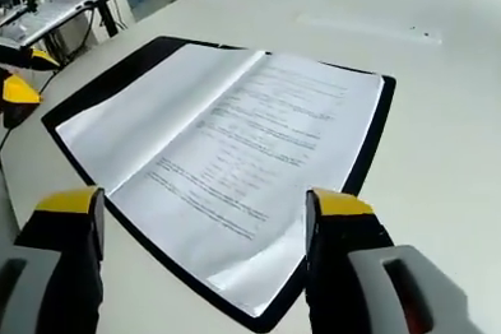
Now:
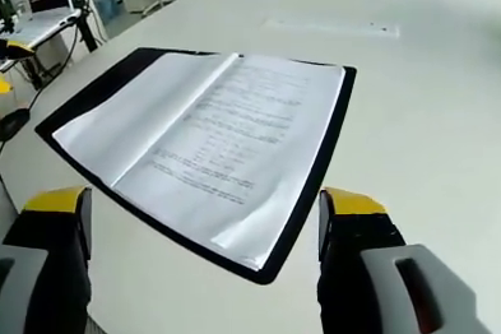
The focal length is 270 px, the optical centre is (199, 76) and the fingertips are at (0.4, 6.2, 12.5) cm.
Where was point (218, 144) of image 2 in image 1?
[231, 161]
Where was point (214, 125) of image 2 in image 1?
[229, 137]
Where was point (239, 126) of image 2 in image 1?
[257, 141]
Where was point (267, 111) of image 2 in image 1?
[292, 125]
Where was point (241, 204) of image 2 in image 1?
[249, 239]
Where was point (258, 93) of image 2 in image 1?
[284, 102]
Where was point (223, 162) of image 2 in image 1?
[235, 184]
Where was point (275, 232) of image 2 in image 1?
[284, 276]
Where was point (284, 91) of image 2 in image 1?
[315, 101]
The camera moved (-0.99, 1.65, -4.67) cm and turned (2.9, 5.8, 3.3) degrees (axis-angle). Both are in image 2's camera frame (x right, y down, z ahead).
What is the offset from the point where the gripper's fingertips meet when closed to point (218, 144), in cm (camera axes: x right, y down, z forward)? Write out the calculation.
Match in image 1: (231, 161)
Lens distortion: small
Without the rotation = (231, 161) rotated by (-2.9, -5.8, -3.3) degrees = (209, 174)
Parallax in y = 174 − 144 = 30 px
Pixels from centre = 174 − 76 = 98 px
Depth = (focal length × move down − pixels from centre × move ahead) ÷ parallax = (270 × 1.65 − 98 × (-4.67)) ÷ 30 = (445.5 − (-457.66)) ÷ 30 = 903.16 ÷ 30 = 30.1 cm
Right of the camera ≈ 2.1 cm
Down from the camera ≈ 7.8 cm
From the fingertips = (right, down, depth) − fingertips = (2.1, 7.8, 30.1) − (0.4, 6.2, 12.5) = (1.7, 1.6, 17.6) cm
Would the fingertips close on that exact spot? no
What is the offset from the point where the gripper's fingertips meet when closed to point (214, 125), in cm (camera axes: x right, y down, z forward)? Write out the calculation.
Match in image 1: (229, 137)
Lens distortion: small
Without the rotation = (229, 137) rotated by (-2.9, -5.8, -3.3) degrees = (206, 150)
Parallax in y = 150 − 125 = 25 px
Pixels from centre = 150 − 76 = 74 px
Depth = (focal length × move down − pixels from centre × move ahead) ÷ parallax = (270 × 1.65 − 74 × (-4.67)) ÷ 25 = (445.5 − (-345.58)) ÷ 25 = 791.08 ÷ 25 = 31.6 cm
Right of the camera = (x − centre x) × depth ÷ focal length = (214 − 199) × 31.6 ÷ 270 = 1.8 cm
Down from the camera = (y − centre y) × depth ÷ focal length = (125 − 76) × 31.6 ÷ 270 = 5.7 cm
From the fingertips = (right, down, depth) − fingertips = (1.8, 5.7, 31.6) − (0.4, 6.2, 12.5) = (1.4, -0.5, 19.1) cm
Would the fingertips close on that exact spot? no
